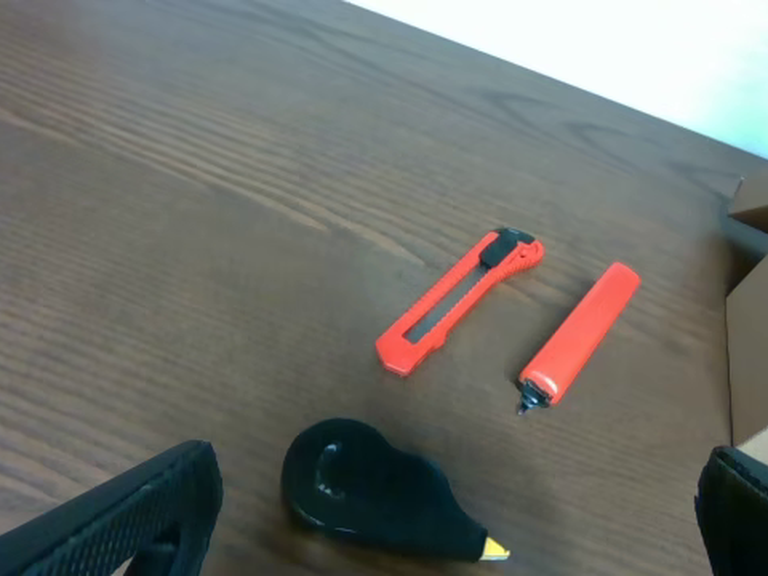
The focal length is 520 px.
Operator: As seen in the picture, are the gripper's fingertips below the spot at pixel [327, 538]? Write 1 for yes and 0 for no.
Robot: 0
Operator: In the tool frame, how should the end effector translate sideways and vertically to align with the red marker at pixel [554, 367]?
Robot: right 48 mm, then down 75 mm
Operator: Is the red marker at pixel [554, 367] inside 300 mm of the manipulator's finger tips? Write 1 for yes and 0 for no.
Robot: 1
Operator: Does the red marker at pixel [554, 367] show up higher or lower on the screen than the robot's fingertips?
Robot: higher
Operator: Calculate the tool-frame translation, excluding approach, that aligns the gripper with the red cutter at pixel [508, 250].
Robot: right 32 mm, then down 50 mm
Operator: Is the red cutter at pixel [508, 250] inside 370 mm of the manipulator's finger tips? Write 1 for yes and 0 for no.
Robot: 1
